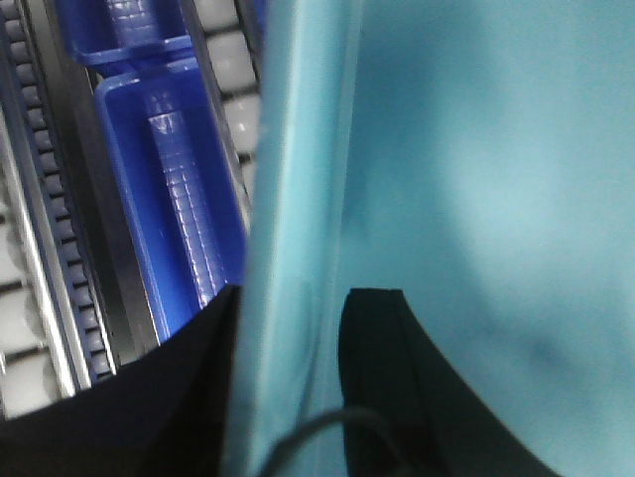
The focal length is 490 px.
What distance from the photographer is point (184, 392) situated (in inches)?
2.86

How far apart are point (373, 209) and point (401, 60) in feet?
0.181

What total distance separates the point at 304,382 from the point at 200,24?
0.757 ft

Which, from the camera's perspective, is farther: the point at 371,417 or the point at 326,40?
the point at 326,40

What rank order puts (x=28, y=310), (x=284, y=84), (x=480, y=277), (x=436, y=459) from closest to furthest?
1. (x=436, y=459)
2. (x=284, y=84)
3. (x=480, y=277)
4. (x=28, y=310)

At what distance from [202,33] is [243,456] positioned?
25.2 cm

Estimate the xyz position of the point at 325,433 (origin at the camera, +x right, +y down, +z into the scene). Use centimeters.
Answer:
(0.7, 7.2, 16.2)

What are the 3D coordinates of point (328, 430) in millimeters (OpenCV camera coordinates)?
(8, 71, 162)

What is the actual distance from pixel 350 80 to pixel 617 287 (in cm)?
11.7

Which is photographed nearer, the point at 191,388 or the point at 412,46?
the point at 191,388

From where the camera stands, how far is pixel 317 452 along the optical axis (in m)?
0.160

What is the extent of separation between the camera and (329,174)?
0.481ft

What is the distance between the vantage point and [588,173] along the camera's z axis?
0.170 metres

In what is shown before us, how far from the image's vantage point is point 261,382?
8.1 cm

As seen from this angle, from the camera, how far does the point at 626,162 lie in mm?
170

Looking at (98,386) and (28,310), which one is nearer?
(98,386)

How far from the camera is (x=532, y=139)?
171 millimetres

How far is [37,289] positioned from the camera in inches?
10.43

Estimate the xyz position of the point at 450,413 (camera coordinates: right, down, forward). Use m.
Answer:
(0.022, 0.030, 0.073)

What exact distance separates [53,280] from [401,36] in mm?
224

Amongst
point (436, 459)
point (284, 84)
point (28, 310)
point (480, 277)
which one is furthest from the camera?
point (28, 310)

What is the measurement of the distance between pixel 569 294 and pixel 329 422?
92 mm

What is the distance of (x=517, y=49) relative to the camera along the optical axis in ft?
0.575
